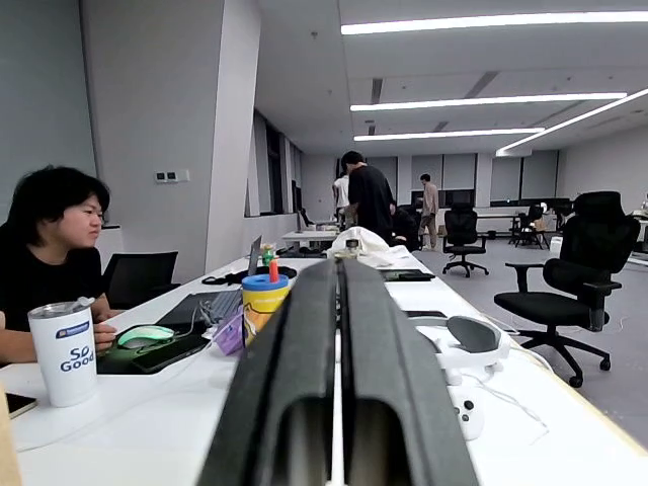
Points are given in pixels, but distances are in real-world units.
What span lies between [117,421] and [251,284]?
0.983 ft

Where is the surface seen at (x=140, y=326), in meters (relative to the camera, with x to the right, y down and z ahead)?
(-0.495, 0.180, 0.812)

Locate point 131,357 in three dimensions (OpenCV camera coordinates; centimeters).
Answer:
(-43.8, 22.2, 68.5)

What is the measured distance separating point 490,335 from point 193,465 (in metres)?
0.552

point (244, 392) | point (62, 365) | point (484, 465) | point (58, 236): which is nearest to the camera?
point (244, 392)

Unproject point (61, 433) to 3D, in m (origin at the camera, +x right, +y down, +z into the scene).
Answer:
(-0.404, 0.266, 0.460)

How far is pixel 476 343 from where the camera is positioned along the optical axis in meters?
0.605

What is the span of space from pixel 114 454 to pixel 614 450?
0.672 m

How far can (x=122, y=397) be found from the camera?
554 millimetres

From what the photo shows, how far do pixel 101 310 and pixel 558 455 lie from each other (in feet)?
4.006

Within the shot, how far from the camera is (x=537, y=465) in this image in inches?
15.07

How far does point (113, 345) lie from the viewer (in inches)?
29.41

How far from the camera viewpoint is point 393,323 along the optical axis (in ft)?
0.223

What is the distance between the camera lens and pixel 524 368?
0.602m

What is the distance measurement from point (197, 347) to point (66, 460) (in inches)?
13.11

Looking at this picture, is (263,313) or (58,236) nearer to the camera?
(263,313)

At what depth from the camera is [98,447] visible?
435 mm

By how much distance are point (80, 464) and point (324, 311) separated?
21.12 inches

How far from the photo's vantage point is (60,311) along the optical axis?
525 mm

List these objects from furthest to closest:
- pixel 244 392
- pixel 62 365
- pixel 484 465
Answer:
pixel 62 365 → pixel 484 465 → pixel 244 392

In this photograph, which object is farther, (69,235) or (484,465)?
(69,235)

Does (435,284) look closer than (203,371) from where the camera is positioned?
No

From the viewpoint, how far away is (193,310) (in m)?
0.996
